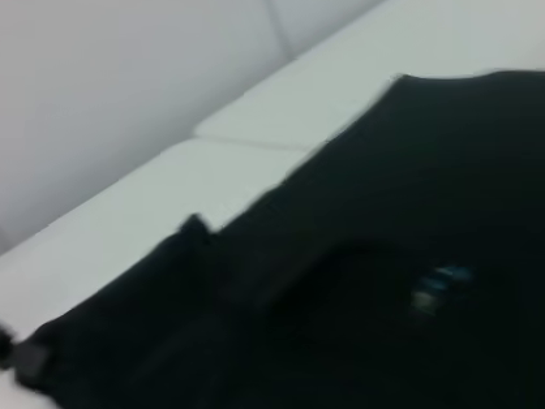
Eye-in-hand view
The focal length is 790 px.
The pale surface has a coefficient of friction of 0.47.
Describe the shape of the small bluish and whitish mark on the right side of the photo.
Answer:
A small, irregular, blurred patch
Would you say the spot at (65, 50) sits under 200 cm away from the camera? (Y/N)
Answer:
Y.
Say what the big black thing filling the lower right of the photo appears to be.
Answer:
It is a blurry black mass that looks like dark fabric or a garment, but it can't be identified for certain.
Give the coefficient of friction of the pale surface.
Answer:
The pale surface's coefficient of friction is 0.47.
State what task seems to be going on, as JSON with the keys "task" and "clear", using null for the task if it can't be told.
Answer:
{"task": null, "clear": false}
